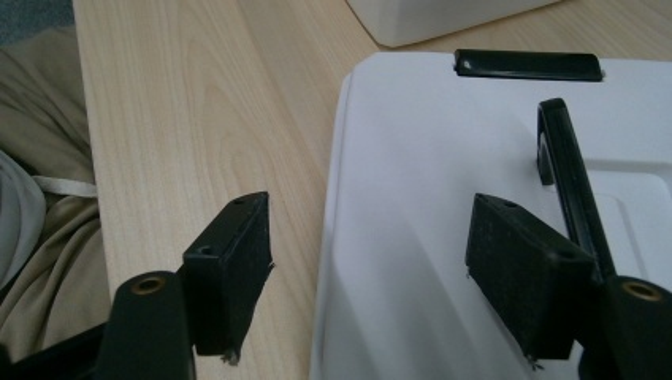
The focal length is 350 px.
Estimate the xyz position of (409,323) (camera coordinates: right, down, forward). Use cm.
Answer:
(2.6, 4.5, 11.7)

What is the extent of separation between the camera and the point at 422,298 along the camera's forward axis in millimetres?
120

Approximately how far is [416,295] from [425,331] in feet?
0.04

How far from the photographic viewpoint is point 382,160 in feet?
0.48

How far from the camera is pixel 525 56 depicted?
166mm

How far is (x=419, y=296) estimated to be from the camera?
0.396 ft

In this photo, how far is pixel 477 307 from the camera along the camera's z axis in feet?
0.39

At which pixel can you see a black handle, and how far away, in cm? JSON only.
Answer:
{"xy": [571, 182], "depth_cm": 10.2}

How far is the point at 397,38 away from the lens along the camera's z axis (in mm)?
200

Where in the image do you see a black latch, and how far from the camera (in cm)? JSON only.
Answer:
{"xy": [525, 65], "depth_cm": 16.4}

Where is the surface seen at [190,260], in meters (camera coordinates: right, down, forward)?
(-0.029, 0.014, 0.069)

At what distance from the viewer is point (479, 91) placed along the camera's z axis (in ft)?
0.53

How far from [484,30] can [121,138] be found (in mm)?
227

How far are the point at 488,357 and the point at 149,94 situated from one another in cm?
21.3

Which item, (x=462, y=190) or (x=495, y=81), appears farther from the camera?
(x=495, y=81)

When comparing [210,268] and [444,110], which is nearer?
[210,268]

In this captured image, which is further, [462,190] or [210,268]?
[462,190]

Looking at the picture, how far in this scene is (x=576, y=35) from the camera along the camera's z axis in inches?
8.50

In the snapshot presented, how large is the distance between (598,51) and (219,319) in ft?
0.85
